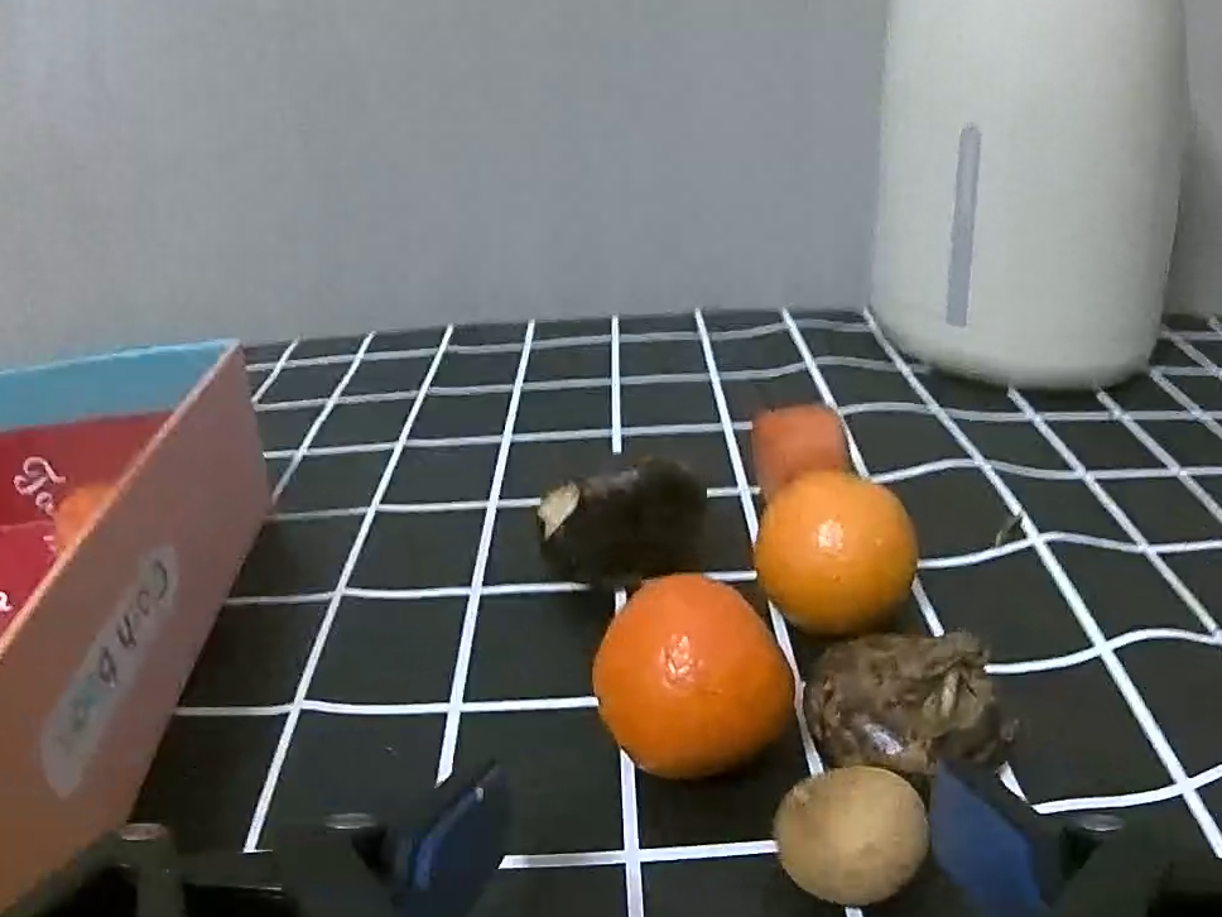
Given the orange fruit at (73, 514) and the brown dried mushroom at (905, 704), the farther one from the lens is the orange fruit.
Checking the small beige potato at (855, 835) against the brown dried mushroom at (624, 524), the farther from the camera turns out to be the brown dried mushroom.
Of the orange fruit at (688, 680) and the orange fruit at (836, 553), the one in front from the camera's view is the orange fruit at (688, 680).
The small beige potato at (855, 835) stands 2.4 centimetres high.
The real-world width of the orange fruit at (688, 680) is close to 3.6 centimetres.
